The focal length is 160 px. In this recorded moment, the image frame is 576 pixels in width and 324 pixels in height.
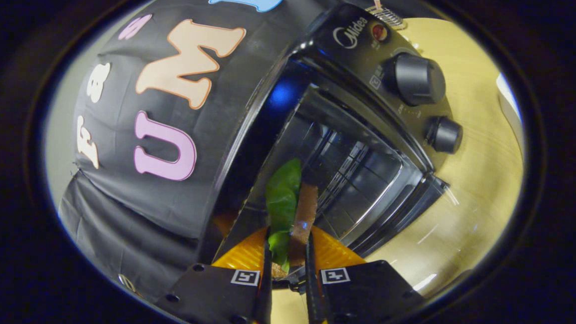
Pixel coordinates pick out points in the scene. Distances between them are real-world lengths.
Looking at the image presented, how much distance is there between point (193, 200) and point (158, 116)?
43.2 centimetres

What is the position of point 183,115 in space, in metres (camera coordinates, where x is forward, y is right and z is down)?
(0.457, -0.359, -0.184)

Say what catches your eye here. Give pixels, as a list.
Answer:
- black toaster oven (350, 41)
- sandwich (293, 206)
- pale wooden table (480, 175)
- small wire rack (388, 16)

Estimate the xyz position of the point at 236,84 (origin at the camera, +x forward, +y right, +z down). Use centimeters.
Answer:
(45.5, -16.7, -28.8)

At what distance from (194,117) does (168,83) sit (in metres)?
0.184

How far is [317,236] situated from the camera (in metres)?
0.108

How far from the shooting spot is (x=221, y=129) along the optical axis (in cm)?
51.9

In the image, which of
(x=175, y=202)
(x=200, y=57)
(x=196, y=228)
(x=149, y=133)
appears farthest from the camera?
(x=196, y=228)

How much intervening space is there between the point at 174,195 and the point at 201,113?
43.8 centimetres

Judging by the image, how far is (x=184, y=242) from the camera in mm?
656

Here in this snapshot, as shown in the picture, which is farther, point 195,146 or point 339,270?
point 195,146

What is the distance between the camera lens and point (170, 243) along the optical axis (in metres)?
0.593

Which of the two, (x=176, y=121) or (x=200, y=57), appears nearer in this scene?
(x=200, y=57)

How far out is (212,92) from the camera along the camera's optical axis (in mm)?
447

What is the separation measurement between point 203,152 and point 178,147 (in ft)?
0.351

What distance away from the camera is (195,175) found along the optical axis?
22.82 inches

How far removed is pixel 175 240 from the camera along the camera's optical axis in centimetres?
62.9

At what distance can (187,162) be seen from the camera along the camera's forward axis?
0.545m
